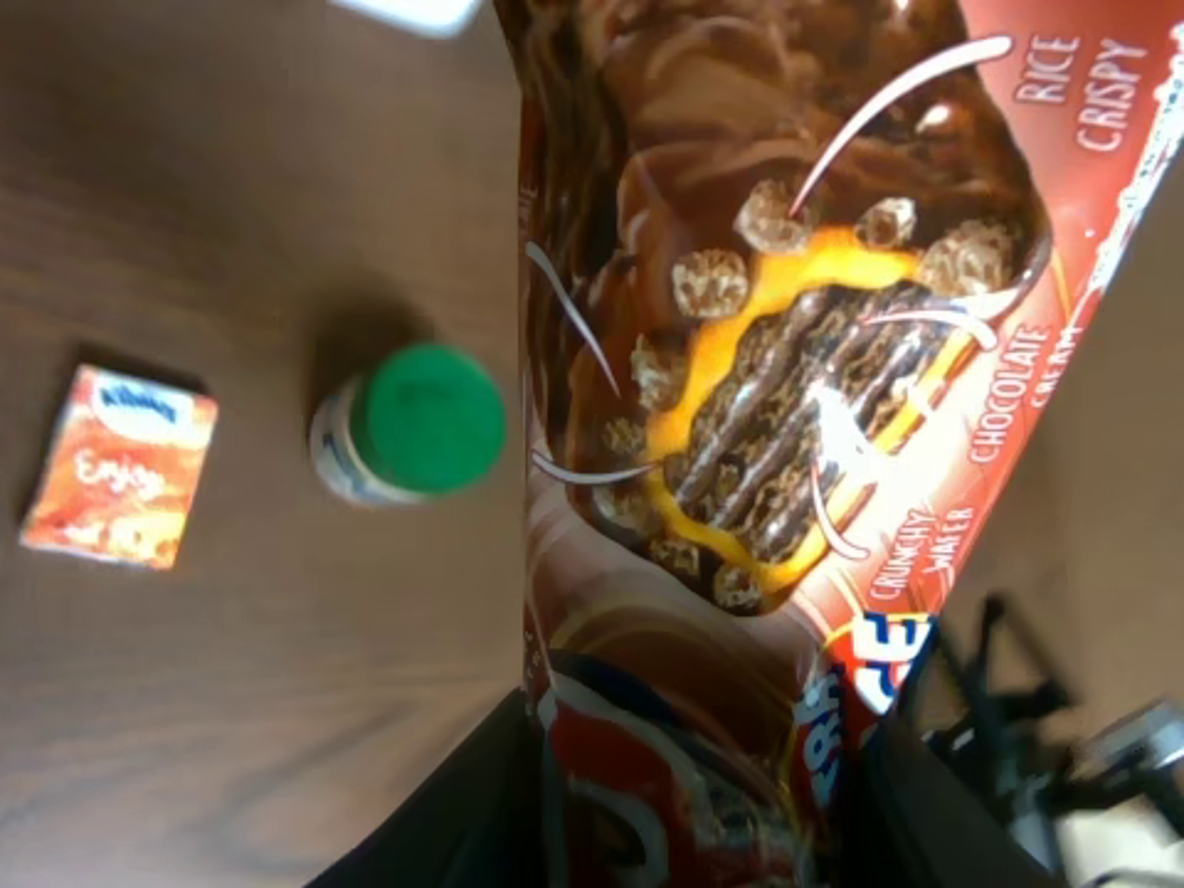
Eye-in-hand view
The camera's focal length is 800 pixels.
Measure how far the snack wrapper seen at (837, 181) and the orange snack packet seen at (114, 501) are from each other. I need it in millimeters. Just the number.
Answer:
356
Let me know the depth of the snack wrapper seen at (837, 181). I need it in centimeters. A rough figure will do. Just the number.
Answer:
5
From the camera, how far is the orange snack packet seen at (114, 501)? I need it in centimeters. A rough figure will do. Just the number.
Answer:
32
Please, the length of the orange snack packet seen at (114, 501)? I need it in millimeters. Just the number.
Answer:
73
